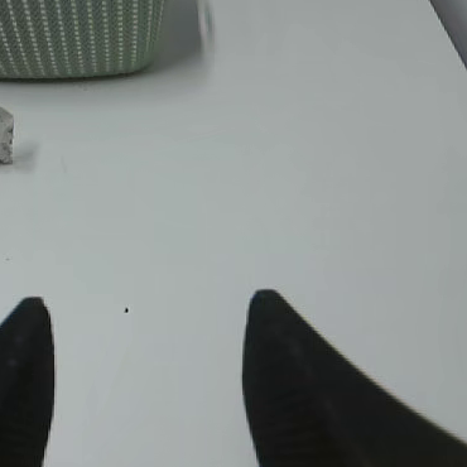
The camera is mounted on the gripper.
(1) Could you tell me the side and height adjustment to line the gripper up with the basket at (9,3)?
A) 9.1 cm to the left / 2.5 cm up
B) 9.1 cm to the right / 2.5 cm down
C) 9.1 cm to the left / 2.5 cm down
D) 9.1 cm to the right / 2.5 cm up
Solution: A
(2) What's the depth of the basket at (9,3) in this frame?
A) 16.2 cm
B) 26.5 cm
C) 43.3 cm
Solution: C
